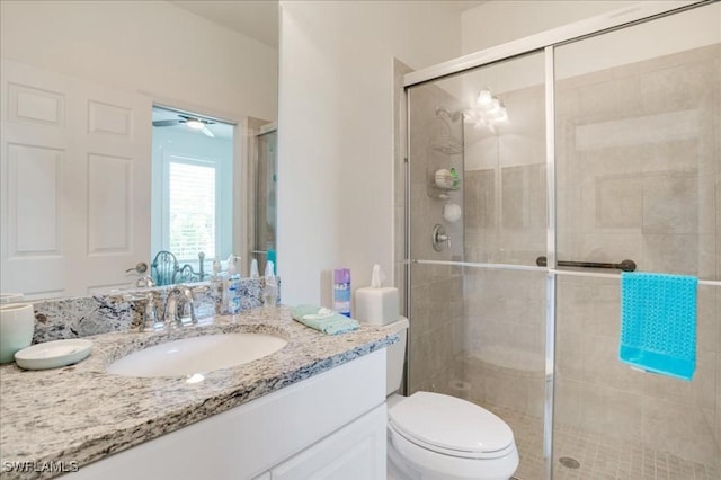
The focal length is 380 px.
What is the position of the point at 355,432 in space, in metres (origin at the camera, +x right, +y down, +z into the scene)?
(-0.01, 0.46, 0.92)

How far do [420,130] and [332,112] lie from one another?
0.66 meters

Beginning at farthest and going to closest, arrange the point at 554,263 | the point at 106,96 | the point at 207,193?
the point at 554,263 > the point at 207,193 > the point at 106,96

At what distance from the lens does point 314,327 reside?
3.39 feet

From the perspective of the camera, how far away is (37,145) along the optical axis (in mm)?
885

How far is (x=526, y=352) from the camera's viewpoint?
2.13 metres

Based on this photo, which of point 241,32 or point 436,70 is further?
point 436,70

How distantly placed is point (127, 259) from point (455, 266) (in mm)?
1640

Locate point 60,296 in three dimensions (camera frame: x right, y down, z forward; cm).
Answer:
(-73, 14, 93)

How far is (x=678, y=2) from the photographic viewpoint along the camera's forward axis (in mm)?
1360

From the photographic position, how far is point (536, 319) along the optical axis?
210cm

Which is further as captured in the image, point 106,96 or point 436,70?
point 436,70

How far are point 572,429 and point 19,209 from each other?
250 cm

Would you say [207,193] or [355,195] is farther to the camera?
[355,195]

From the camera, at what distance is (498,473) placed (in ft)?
3.93

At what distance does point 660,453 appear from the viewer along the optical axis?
1880 mm

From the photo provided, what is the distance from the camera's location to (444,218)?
2191mm

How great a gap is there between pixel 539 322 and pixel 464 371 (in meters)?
0.54

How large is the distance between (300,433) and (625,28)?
6.07 feet

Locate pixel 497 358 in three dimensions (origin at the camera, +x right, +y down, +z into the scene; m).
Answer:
(0.81, 0.71, 2.26)

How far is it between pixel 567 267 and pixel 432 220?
71 centimetres

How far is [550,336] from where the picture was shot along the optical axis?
1.79 metres

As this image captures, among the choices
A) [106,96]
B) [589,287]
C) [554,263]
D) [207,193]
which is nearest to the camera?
[106,96]
